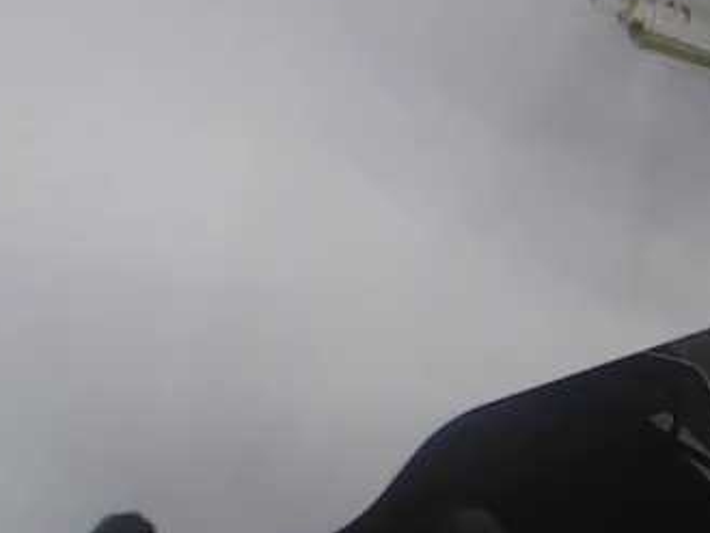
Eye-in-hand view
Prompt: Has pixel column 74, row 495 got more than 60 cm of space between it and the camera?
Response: no

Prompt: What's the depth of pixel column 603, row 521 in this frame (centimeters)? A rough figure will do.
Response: 72 cm

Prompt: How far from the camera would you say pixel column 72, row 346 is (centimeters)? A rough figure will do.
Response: 31 cm

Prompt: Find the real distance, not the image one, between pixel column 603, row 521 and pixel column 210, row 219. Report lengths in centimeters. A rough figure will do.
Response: 49 cm

